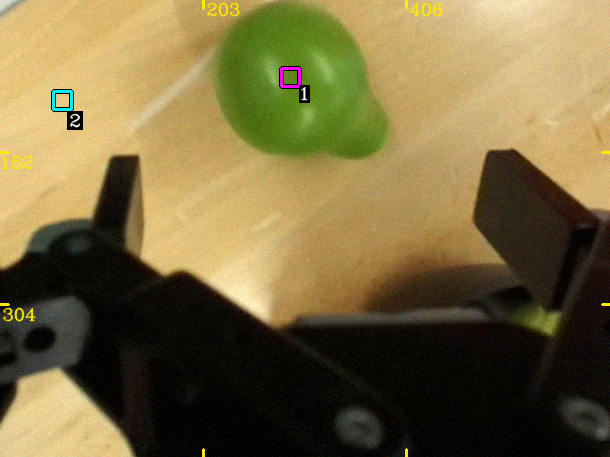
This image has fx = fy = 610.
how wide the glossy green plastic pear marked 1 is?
6.1 cm

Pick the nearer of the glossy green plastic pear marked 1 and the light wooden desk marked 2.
the glossy green plastic pear

